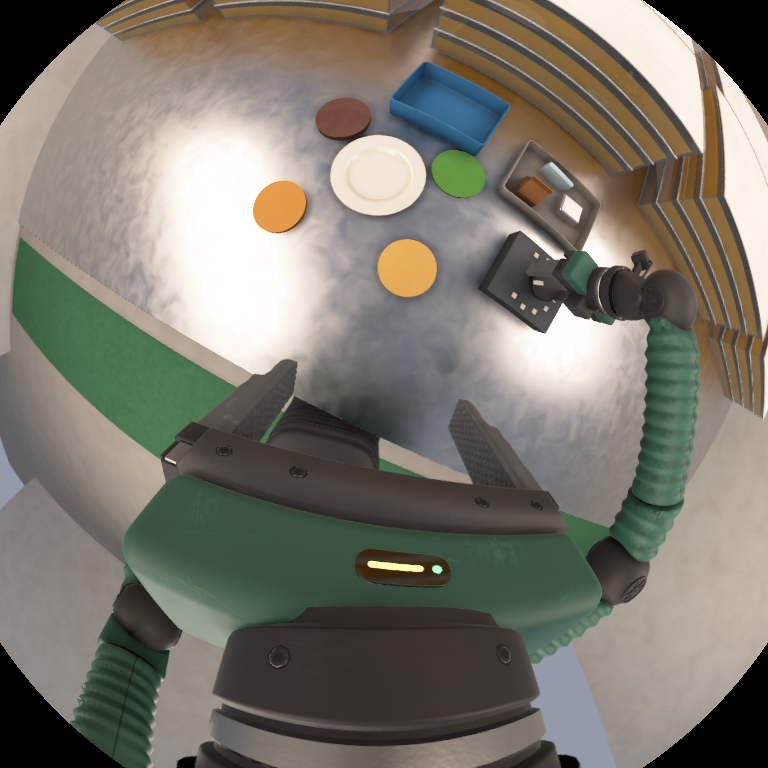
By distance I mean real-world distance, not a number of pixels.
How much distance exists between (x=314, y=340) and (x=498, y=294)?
1.196ft

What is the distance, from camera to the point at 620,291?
0.712 ft

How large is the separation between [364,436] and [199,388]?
1307 millimetres

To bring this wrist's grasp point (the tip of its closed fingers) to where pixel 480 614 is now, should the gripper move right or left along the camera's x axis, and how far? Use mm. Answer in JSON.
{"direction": "right", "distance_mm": 22}

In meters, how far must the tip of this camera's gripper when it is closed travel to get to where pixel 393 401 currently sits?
0.404

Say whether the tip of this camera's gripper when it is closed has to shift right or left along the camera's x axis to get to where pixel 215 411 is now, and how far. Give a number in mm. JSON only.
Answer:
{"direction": "left", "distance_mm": 61}

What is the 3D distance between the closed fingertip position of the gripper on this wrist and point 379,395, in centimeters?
39.7

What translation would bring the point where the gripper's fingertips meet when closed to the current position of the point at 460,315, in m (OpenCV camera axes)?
(0.157, -0.144, 0.343)

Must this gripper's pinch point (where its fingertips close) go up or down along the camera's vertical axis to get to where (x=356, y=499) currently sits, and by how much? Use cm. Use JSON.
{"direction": "down", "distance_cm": 1.9}

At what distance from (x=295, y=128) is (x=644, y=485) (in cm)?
79.9

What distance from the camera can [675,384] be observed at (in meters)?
0.160

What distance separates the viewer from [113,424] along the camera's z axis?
59.48 inches

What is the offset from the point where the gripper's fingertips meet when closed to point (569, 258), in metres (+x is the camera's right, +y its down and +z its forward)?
(0.258, -0.179, 0.109)

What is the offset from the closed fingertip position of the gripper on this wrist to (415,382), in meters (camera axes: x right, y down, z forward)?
(0.070, -0.012, 0.389)

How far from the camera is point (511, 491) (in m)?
0.078

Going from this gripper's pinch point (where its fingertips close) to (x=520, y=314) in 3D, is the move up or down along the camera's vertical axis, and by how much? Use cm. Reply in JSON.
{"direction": "up", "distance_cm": 14.2}

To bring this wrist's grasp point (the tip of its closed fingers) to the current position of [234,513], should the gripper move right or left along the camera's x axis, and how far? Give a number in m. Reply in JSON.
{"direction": "left", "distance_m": 0.024}

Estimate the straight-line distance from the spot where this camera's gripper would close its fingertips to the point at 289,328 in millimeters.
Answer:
407

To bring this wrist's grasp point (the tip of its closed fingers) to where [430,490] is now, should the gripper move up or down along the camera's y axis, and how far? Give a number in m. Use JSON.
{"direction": "down", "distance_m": 0.020}

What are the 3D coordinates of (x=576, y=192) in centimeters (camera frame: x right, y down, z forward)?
(43.8, -43.6, 42.1)
